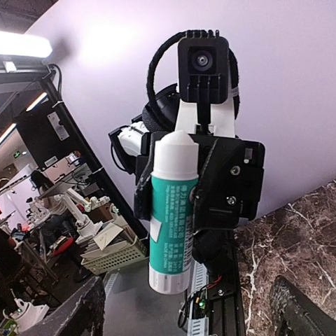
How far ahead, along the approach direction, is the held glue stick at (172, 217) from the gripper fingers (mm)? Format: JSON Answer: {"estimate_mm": 27}
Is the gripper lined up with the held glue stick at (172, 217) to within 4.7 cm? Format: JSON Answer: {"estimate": true}
